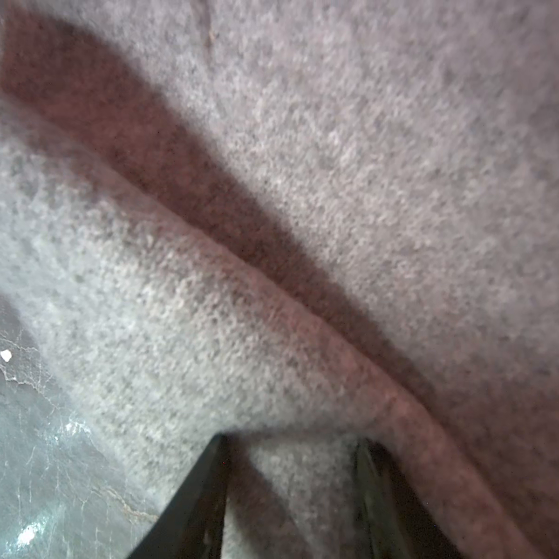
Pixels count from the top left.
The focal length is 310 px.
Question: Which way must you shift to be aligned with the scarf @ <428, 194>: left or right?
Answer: right

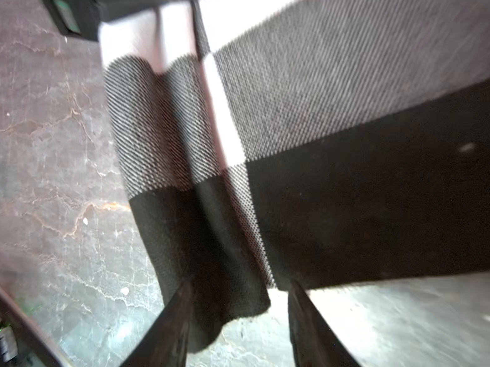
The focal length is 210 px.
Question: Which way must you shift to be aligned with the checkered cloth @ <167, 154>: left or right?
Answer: left

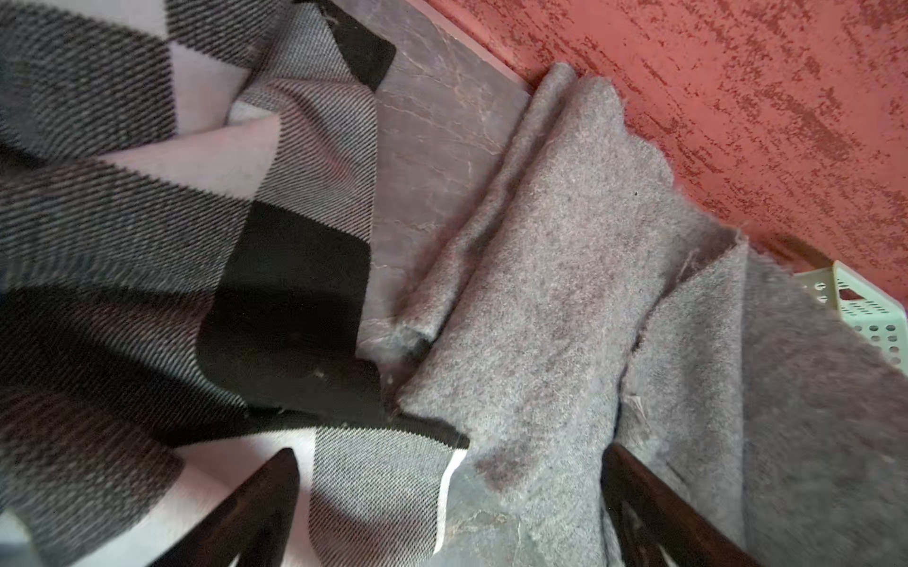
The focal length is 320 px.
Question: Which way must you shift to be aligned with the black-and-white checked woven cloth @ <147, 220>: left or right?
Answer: left

